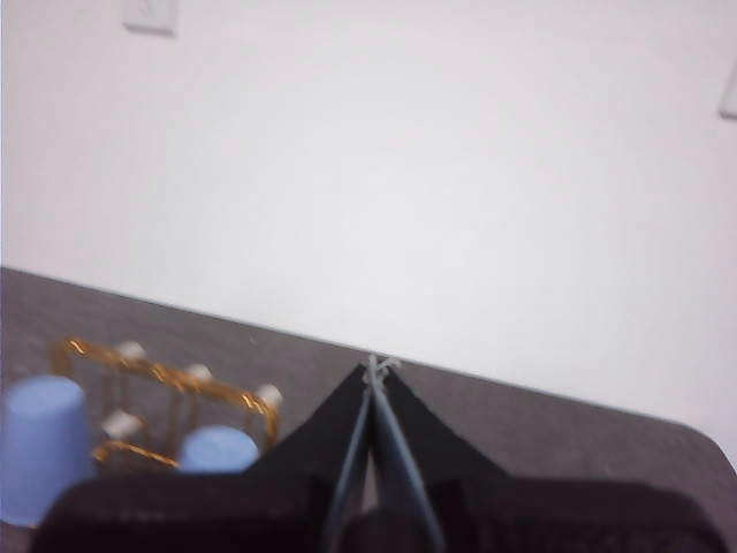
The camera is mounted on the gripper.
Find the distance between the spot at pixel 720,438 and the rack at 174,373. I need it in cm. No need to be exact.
85 centimeters
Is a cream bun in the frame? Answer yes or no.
no
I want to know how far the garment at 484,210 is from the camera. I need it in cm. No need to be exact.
I can't see the garment here.
